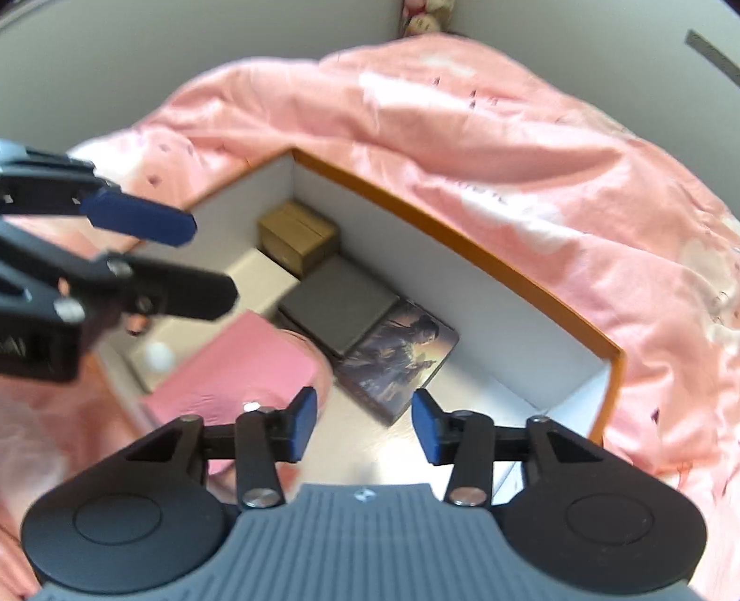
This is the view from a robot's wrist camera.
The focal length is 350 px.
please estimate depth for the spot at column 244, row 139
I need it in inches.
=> Approximately 14.3 inches.
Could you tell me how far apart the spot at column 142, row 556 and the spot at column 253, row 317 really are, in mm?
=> Straight line: 209 millimetres.
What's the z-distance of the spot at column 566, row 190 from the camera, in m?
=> The depth is 0.351 metres.
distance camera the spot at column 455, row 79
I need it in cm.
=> I'd estimate 59.2 centimetres.
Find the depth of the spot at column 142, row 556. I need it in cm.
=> Roughly 3.5 centimetres.
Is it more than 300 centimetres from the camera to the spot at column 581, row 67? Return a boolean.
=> false
